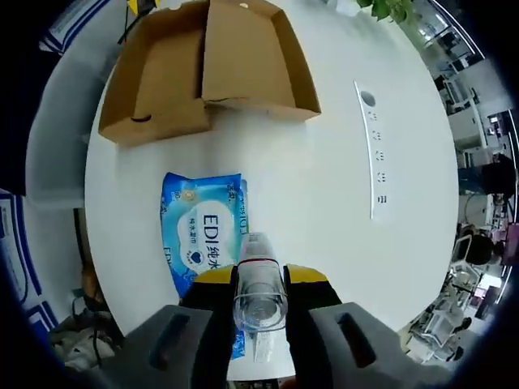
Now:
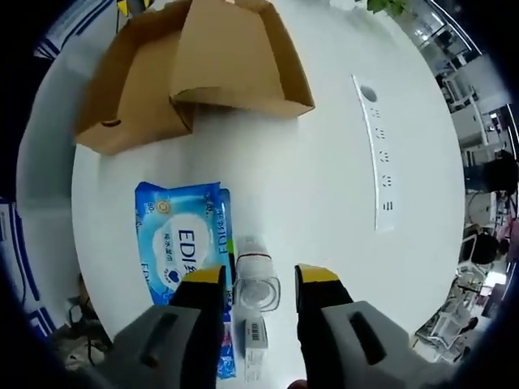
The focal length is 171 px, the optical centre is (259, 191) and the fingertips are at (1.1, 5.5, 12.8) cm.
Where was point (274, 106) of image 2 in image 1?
[285, 112]
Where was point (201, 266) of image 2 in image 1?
[223, 246]
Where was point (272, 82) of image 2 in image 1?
[284, 90]
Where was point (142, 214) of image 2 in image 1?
[168, 201]
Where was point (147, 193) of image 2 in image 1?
[175, 182]
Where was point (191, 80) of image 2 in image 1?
[219, 88]
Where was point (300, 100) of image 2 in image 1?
[309, 107]
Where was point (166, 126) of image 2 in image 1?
[192, 123]
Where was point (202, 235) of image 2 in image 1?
[225, 219]
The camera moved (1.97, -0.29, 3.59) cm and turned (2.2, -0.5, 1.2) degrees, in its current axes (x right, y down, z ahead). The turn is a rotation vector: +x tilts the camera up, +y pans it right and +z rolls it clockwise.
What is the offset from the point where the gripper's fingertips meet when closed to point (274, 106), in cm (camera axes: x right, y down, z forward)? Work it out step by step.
In image 1: (285, 112)
Lens distortion: small
With the camera's turn undone = (285, 112) rotated by (-2.2, 0.5, -1.2) degrees = (285, 119)
Parallax in y = 119 - 106 = 13 px
Pixels from centre = 119 - 191 = -72 px
Depth = (focal length * move down - pixels from centre * move ahead) / parallax = (171 * (-0.29) - (-72) * 3.59) / 13 = (-49.59 - (-258.48)) / 13 = 208.89 / 13 = 16.1 cm
Right of the camera: about 1.5 cm
Down from the camera: about -8.8 cm
From the fingertips = (right, down, depth) - fingertips = (1.5, -8.8, 16.1) - (1.1, 5.5, 12.8) = (0.4, -14.3, 3.3) cm
Between the fingers? no
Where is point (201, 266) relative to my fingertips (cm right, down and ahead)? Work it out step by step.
In image 1: (223, 246)
Lens distortion: too large to triangulate
Estimated depth: about 16.7 cm
Right of the camera: about -6.4 cm
Down from the camera: about 8.2 cm
From the fingertips = (right, down, depth) - fingertips = (-6.4, 8.2, 16.7) - (1.1, 5.5, 12.8) = (-7.5, 2.7, 3.9) cm
Between the fingers? no
